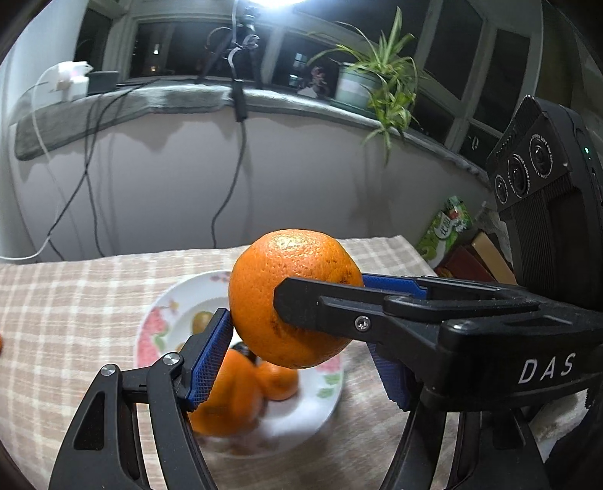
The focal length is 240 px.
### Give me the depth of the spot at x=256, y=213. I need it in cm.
47.8

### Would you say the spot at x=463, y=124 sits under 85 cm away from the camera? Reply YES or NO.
NO

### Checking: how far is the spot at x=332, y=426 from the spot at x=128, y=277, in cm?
27.2

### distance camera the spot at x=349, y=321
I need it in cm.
7.2

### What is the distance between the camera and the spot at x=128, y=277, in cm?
22.3

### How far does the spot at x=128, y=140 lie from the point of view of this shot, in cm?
27.5

